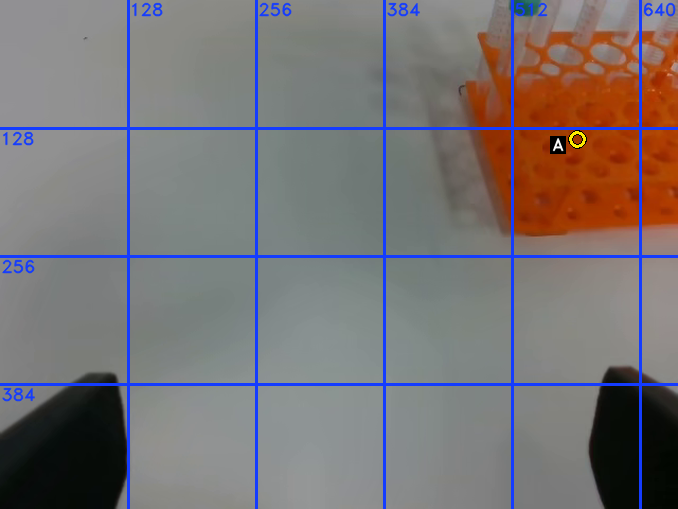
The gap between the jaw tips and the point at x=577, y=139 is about 31.2 cm.
